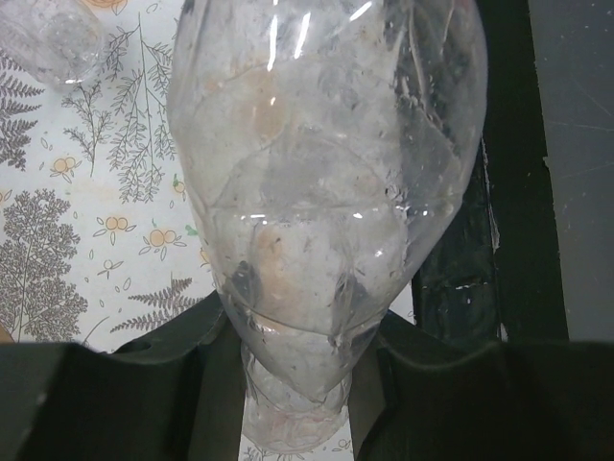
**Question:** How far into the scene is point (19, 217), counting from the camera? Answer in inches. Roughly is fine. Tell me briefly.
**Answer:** From where the picture was taken, point (19, 217) is about 11 inches away.

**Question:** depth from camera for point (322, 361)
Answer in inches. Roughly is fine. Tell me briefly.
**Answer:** Point (322, 361) lies at roughly 3 inches from the camera.

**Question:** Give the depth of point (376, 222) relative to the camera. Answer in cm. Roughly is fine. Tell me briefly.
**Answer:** In this image, the depth of point (376, 222) is roughly 7 centimeters.

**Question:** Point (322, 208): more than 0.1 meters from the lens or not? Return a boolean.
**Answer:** false

